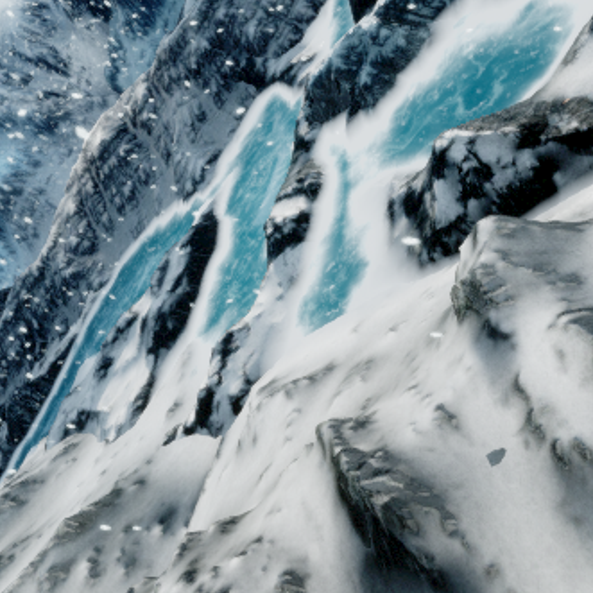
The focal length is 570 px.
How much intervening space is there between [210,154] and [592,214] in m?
9.00

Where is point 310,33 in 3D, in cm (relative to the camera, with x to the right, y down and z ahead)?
(35, -462, 1044)

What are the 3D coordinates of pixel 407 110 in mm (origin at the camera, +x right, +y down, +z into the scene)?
(1348, -2175, 6709)

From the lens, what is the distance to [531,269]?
2.67 meters

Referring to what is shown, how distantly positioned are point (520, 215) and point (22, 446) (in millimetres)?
12443

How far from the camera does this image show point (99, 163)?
1479cm

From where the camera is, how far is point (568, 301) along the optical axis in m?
2.44

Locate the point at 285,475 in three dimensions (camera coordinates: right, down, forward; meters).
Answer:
(-0.04, 1.10, 3.52)

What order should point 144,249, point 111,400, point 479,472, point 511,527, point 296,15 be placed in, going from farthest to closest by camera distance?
point 144,249 > point 296,15 > point 111,400 > point 479,472 > point 511,527

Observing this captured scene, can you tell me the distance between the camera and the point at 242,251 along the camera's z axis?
8.96 m

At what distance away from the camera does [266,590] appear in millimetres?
2924

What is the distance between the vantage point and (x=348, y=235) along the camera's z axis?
253 inches

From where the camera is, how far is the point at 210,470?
5867 millimetres

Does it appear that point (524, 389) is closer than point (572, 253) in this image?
Yes

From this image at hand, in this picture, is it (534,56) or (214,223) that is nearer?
(534,56)

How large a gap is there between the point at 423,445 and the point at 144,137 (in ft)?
41.9

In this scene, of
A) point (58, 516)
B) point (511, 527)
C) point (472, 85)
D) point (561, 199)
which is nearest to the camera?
point (511, 527)

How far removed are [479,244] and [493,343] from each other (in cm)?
62

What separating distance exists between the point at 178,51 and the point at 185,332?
278 inches

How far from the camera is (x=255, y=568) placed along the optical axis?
9.99ft

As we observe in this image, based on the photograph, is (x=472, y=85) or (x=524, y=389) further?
(x=472, y=85)

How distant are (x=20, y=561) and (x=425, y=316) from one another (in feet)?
20.2

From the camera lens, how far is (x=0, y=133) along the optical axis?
81.8 ft
